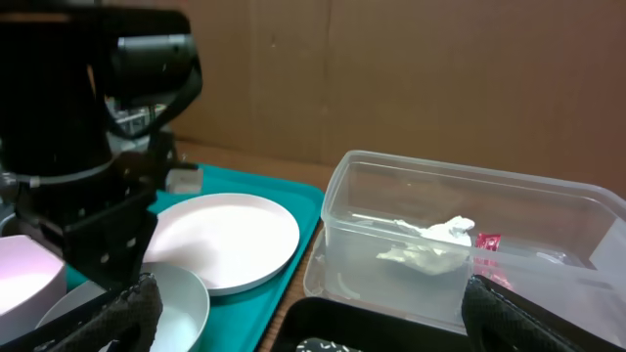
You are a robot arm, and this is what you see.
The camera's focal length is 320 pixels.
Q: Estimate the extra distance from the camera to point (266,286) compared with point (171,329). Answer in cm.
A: 5.9 cm.
